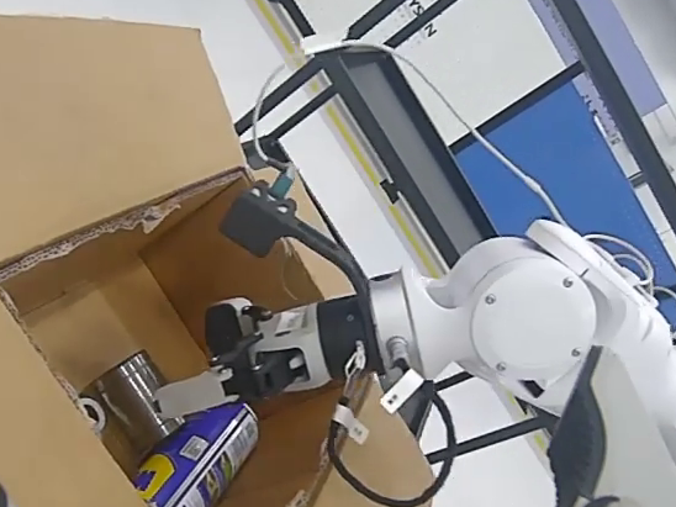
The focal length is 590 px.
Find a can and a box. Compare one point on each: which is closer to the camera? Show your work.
Can: pixel (183, 480), depth ~ 44.5 cm
Box: pixel (84, 154), depth ~ 34.9 cm
Compare the depths: 34.9 < 44.5
Closer: box
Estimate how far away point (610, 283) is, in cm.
34.8
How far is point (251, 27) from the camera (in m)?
2.79
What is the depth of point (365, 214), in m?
2.96
